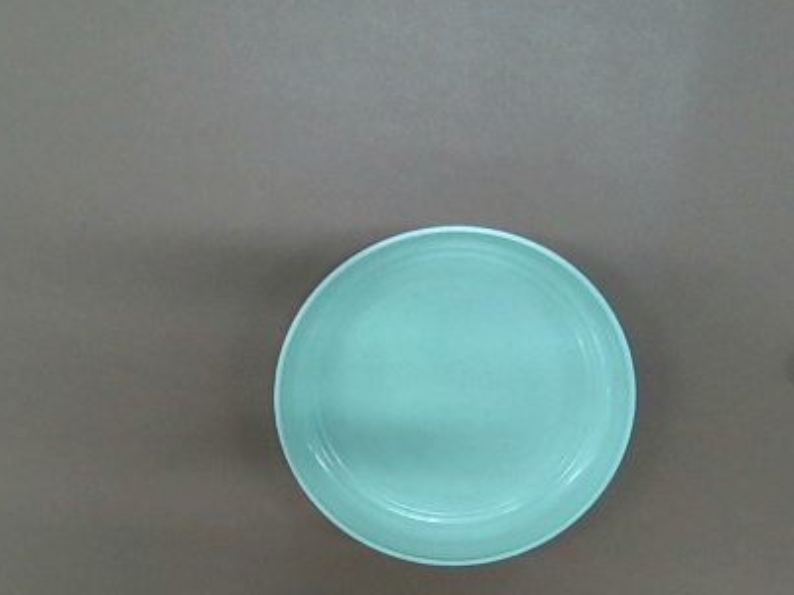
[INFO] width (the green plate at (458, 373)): 20 centimetres.
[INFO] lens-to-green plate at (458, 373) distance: 44 centimetres.
